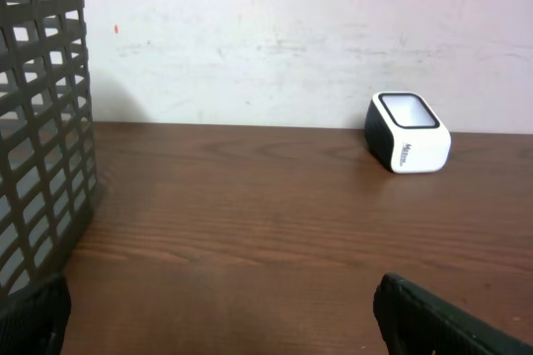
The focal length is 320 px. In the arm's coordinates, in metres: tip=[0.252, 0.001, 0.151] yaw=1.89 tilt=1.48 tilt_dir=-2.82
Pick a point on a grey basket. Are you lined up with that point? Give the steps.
Grey basket: pixel (0, 169)
Where the gripper would land if it went straight down: below the picture
Gap right in the picture ≈ -0.132 m
Gap up in the picture ≈ 0.101 m
Picture right, in the arm's axes = (cos(yaw), sin(yaw)) = (cos(1.89), sin(1.89)) = (-0.314, 0.949)
Picture up, in the arm's axes = (-sin(yaw), cos(yaw)) = (-0.949, -0.314)
Move = gap right · picture right + gap up · picture up = -0.132 · (-0.314, 0.949) + 0.101 · (-0.949, -0.314) = (-0.054, -0.157) m
Target = tip + move = (0.252, 0.001) + (-0.054, -0.157) = (0.198, -0.156) m
Length of the move = √((-0.054)² + (-0.157)²) = 0.166 m
Lined up (within 0.02 m)? 0.166 ≥ 0.02, so no
